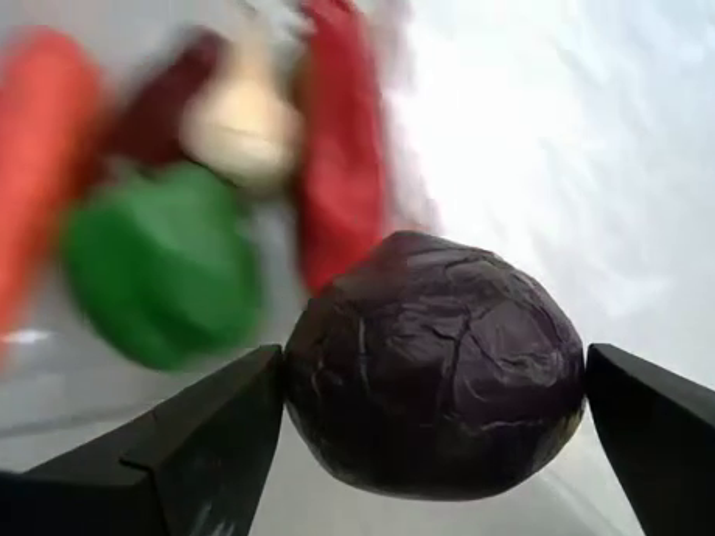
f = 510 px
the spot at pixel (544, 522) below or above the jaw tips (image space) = below
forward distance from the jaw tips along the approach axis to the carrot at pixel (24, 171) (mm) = 101
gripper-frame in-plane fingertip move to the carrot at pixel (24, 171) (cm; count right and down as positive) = (-15, -3)
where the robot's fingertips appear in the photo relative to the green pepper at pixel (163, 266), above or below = below
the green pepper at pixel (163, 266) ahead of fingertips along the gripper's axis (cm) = 7
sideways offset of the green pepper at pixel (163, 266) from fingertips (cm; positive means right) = -9
